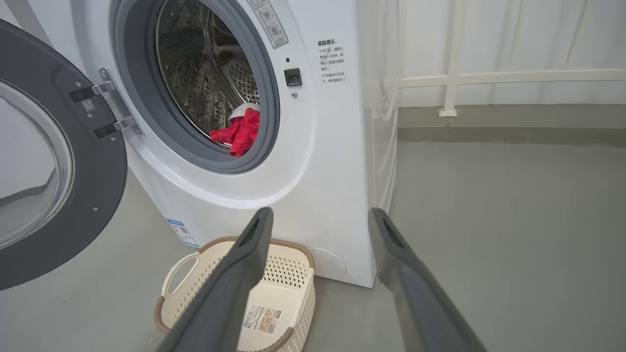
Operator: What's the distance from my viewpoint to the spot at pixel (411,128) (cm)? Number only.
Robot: 102.8
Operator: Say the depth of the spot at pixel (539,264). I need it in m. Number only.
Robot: 0.501
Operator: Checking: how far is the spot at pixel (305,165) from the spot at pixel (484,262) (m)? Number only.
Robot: 0.478
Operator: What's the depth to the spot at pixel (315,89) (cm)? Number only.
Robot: 30.0
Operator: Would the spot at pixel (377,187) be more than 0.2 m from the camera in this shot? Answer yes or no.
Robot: Yes.
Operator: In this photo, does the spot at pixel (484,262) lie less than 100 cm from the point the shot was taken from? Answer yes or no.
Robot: Yes.
